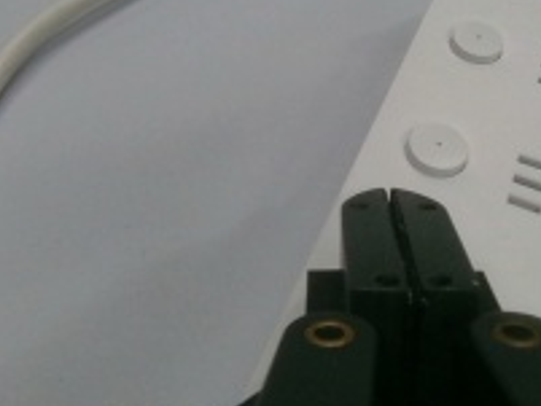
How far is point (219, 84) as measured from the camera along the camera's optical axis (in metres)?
0.189

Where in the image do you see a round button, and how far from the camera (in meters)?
(437, 149), 0.132 meters

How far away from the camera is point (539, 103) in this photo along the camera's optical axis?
0.144 meters

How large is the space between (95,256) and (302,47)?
99 mm

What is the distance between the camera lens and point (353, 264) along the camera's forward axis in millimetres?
84

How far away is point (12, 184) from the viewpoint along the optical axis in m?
0.166

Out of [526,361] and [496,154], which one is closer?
[526,361]

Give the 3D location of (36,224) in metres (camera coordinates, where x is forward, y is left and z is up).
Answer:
(0.158, 0.060, -0.006)

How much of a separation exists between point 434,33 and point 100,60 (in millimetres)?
106

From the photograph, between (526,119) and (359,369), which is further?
(526,119)

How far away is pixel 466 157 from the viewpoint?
0.431 ft

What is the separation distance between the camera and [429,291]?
0.076 metres

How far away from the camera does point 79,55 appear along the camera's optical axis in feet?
0.642

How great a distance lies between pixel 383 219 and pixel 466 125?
2.30 inches

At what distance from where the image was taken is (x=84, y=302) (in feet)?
0.477

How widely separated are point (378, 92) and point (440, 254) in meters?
0.113

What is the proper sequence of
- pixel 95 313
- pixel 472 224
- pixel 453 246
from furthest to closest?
pixel 95 313 → pixel 472 224 → pixel 453 246

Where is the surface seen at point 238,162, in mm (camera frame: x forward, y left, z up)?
(170, 9, 12)
